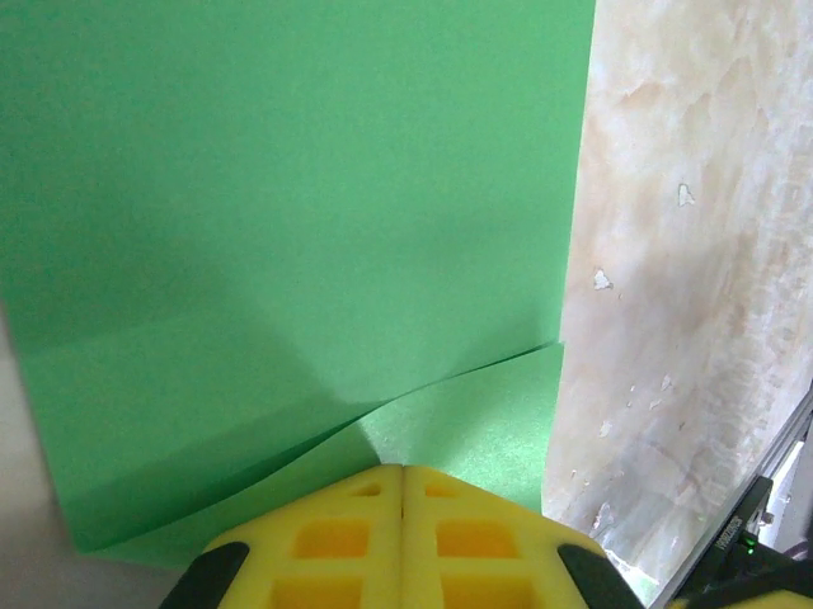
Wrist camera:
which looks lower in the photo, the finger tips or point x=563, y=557 Point x=563, y=557.
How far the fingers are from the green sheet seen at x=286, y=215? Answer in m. About 0.056 m.
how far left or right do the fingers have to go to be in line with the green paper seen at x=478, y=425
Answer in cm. Right: 1.6 cm.
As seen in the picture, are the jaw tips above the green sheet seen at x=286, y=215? No.
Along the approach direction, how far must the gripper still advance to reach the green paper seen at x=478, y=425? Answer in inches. About 0.7 in.
